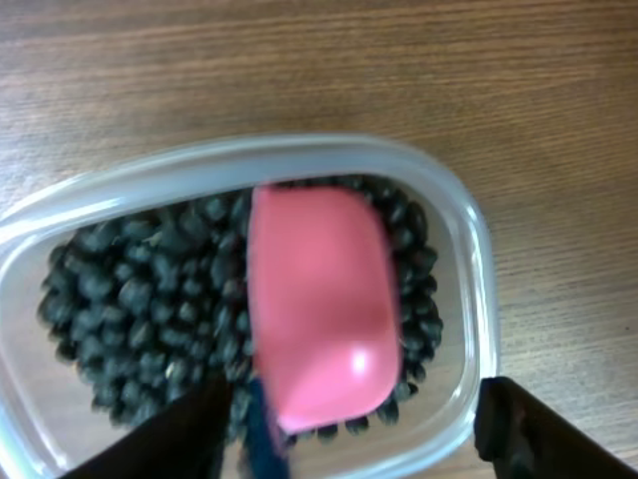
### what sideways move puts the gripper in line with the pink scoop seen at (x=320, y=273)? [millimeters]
left: 11 millimeters

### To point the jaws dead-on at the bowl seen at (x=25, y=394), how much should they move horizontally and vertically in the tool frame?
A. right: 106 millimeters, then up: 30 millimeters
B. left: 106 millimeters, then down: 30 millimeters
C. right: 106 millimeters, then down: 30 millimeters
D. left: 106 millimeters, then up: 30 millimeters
B

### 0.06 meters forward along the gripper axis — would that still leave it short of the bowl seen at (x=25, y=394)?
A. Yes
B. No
B

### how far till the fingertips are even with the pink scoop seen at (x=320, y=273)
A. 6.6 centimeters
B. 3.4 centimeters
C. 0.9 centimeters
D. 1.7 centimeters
B

